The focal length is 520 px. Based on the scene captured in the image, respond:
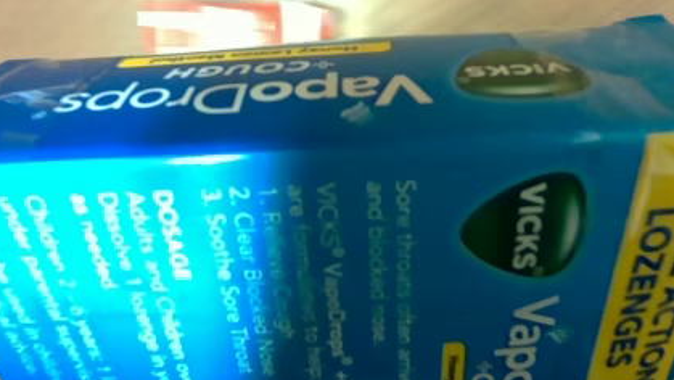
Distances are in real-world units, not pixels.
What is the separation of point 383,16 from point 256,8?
60 millimetres

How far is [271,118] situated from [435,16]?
20.5cm

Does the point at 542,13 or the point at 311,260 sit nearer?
the point at 311,260

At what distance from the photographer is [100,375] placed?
0.063 metres

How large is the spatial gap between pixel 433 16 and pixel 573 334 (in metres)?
0.202

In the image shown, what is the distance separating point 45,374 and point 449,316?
0.048 meters

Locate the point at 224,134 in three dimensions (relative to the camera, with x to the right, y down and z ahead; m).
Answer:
(-0.010, -0.005, 0.047)

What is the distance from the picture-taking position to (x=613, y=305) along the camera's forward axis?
0.181ft

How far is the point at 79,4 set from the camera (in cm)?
24.6

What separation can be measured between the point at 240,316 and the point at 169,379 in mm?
15

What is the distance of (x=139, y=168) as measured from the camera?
1.83 inches

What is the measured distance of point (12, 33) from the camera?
0.253 metres

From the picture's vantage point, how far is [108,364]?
62mm

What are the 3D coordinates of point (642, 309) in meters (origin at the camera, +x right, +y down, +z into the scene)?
(0.032, 0.013, 0.056)

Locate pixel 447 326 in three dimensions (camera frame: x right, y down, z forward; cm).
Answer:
(1.2, 1.5, 5.7)

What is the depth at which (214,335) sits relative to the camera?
59 mm

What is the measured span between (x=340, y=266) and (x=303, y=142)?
1.4 centimetres

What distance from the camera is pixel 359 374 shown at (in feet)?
0.203

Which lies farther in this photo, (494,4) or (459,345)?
(494,4)

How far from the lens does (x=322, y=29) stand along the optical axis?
0.227m

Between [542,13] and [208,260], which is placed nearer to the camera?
[208,260]
